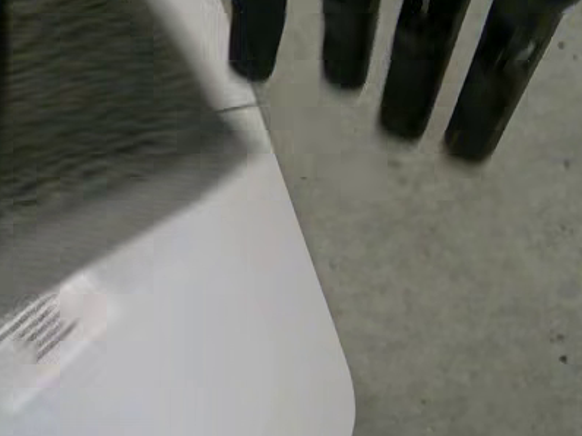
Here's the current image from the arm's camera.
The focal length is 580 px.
Taking depth into account, the white label at (29, 335) and the spot at pixel (372, 392) are 487 mm apart.
By my estimate, the spot at pixel (60, 367) is 221 mm from the camera.
Relative to the camera, the white label at (29, 335) sits at a depth of 210 mm.
